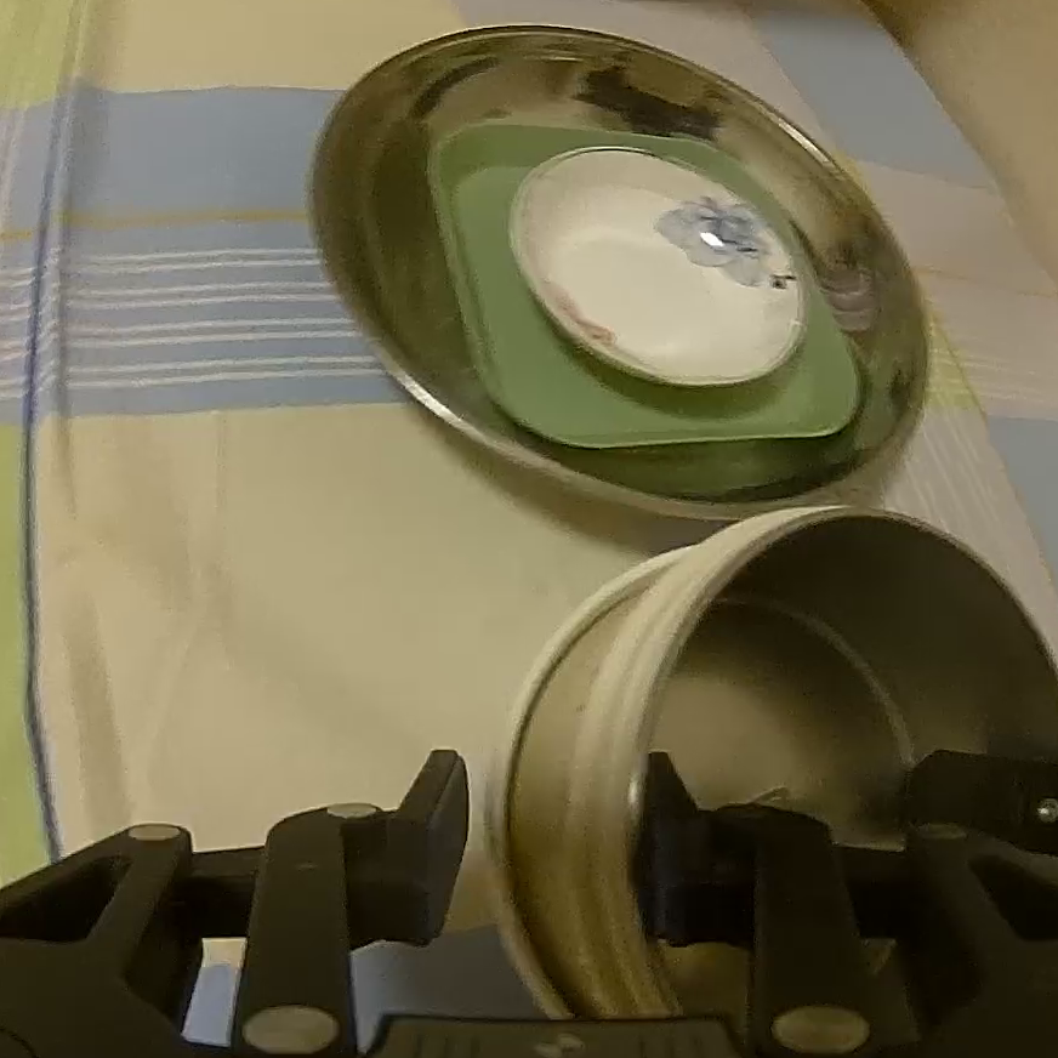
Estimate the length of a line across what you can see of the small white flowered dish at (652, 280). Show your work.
True span ≈ 10.4 cm
Opposite edges: (512, 207), (802, 330)
Span in pixels = √((802 - 512)² + (330 - 207)²) = 315 px
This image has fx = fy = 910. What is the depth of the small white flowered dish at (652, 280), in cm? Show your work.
Distance from the camera = focal length · true span / span in pixels = 910 · 10.4 / 315 = 30.0 cm
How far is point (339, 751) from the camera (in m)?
0.211
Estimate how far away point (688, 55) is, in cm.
38.9
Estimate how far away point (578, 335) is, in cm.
26.6
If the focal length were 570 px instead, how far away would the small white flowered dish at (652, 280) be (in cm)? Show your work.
Distance from the camera = focal length · true span / span in pixels = 570 · 10.4 / 315 = 18.8 cm
